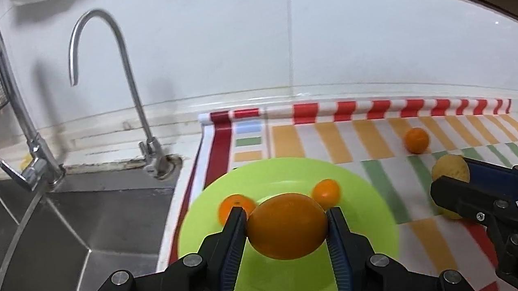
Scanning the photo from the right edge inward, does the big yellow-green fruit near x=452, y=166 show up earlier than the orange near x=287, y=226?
Yes.
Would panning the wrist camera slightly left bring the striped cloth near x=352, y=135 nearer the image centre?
No.
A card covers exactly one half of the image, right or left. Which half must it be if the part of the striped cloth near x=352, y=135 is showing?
Left.
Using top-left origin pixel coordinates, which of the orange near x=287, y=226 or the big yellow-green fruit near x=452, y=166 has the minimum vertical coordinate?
The big yellow-green fruit.
